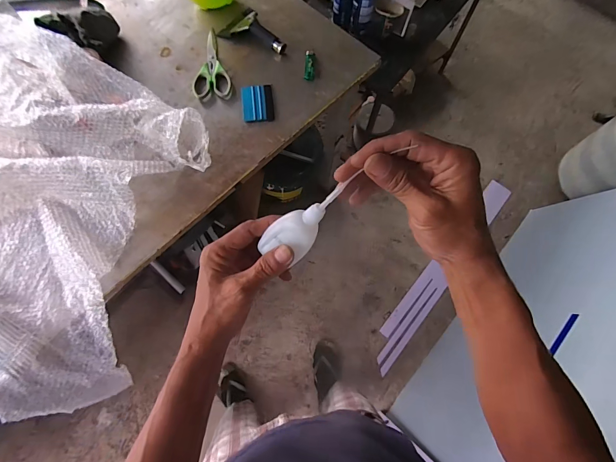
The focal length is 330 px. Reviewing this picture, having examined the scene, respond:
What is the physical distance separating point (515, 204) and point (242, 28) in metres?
1.375

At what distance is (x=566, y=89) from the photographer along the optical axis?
166.5 centimetres

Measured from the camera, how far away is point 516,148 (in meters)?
1.635

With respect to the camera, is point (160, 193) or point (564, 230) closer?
point (160, 193)

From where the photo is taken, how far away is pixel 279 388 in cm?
129.5

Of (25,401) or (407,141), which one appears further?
(25,401)

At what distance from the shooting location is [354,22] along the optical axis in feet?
3.350

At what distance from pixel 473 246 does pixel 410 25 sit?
100.6cm

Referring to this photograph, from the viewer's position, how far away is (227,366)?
1.288 metres

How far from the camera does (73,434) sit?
122.1 centimetres

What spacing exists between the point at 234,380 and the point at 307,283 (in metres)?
0.469

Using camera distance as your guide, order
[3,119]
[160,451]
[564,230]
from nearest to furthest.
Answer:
[160,451], [3,119], [564,230]

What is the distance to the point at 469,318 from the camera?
303 millimetres

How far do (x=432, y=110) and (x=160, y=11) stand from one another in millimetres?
1312

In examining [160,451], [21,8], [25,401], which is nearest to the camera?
[160,451]

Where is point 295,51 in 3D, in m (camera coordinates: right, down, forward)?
(-0.033, -0.454, 0.825)

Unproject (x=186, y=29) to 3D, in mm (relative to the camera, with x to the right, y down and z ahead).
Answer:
(-310, -514, 825)

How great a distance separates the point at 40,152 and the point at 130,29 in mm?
386

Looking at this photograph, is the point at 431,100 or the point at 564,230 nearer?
the point at 564,230

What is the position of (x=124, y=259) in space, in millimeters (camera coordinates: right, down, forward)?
(-372, 58, 661)

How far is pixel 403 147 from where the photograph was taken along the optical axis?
0.249 metres

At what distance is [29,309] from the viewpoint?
625 mm

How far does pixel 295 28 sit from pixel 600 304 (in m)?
1.152
